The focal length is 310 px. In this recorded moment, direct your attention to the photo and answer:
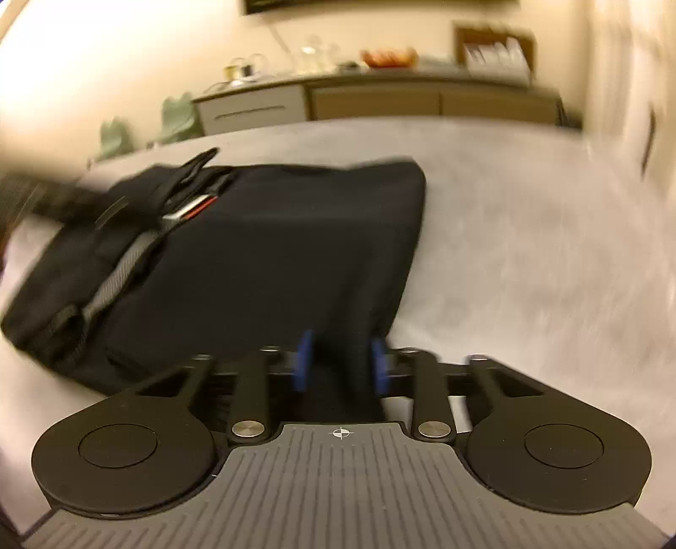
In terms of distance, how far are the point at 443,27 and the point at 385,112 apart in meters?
0.669

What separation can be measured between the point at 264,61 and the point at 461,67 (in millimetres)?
1064

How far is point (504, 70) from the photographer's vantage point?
1.022 meters

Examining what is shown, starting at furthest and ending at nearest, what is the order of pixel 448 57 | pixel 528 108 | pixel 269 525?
pixel 448 57
pixel 528 108
pixel 269 525

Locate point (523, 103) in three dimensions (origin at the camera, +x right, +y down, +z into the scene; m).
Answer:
(0.787, -0.756, 1.084)

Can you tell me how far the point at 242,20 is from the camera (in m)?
1.291

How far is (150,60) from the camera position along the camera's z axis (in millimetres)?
1443

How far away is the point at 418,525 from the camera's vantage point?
0.129 feet

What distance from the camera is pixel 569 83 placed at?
121.7 cm

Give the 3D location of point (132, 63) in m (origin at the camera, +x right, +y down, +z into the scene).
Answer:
(-1.448, -1.455, 1.441)

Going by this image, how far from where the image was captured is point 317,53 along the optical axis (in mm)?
1235

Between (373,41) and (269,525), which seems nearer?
(269,525)

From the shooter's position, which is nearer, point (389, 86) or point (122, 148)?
point (389, 86)

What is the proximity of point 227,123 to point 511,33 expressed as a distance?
1.571 meters

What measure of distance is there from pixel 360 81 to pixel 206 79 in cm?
104.3

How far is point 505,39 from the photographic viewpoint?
3.773ft

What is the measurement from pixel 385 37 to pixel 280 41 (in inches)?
22.37

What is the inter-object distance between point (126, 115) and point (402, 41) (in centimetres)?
194.7

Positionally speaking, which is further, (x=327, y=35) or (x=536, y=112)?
(x=327, y=35)

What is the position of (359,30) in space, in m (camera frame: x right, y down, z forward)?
(0.080, -1.280, 1.298)

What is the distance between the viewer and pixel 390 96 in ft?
3.921

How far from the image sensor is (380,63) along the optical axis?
1203mm

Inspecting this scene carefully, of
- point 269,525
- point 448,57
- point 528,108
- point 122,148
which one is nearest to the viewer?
point 269,525
